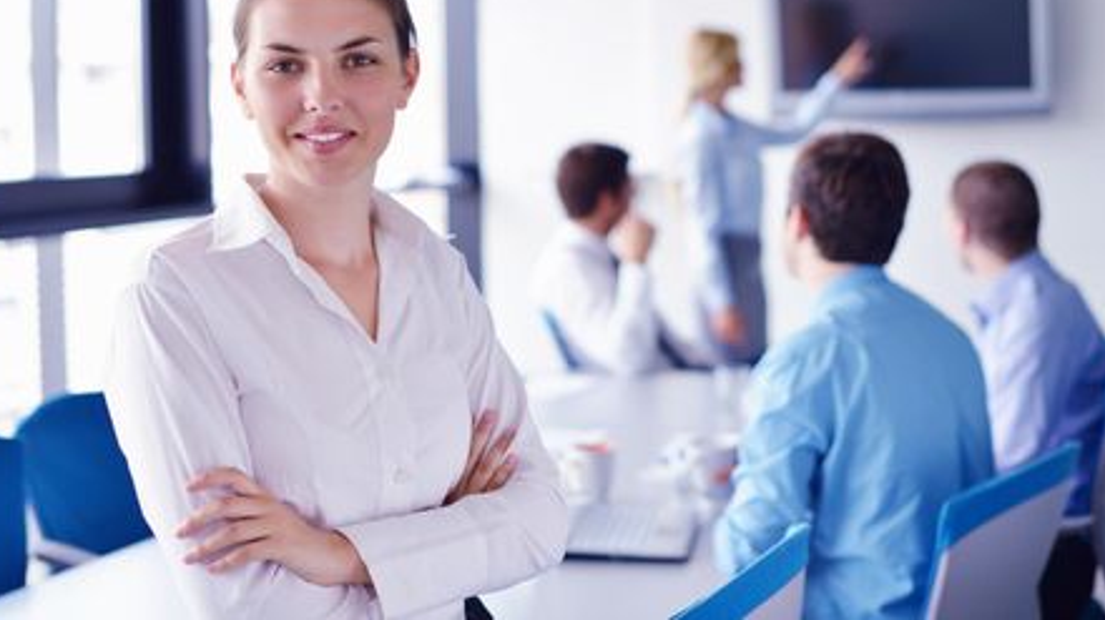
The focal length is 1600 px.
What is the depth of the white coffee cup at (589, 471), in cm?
288.9
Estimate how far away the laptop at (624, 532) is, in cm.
263.7
